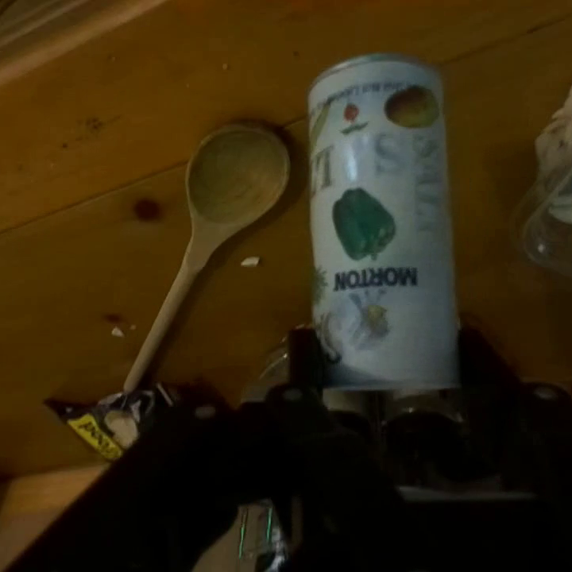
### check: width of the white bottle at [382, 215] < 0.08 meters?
Yes.

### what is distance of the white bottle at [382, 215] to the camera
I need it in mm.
Roughly 150 millimeters.

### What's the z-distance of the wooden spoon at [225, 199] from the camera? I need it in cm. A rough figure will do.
Roughly 34 centimeters.

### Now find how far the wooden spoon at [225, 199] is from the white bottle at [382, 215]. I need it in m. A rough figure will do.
Roughly 0.20 meters.

